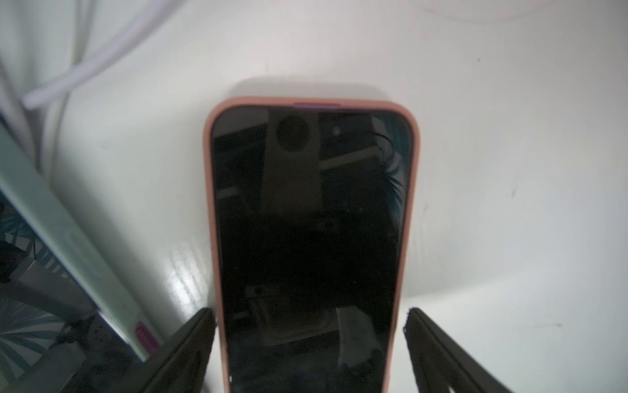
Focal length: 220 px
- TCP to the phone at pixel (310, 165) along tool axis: 11 millimeters.
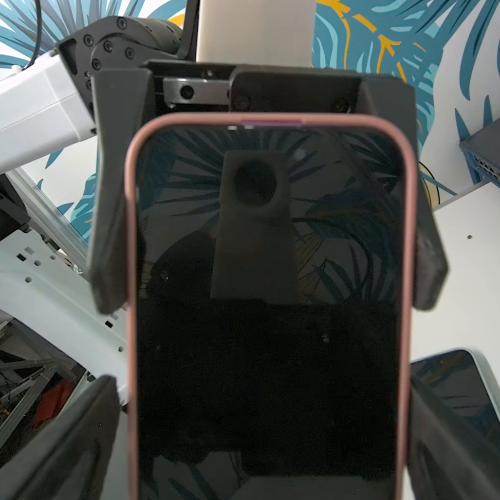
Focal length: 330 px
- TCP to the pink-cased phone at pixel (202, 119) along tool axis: 18 millimeters.
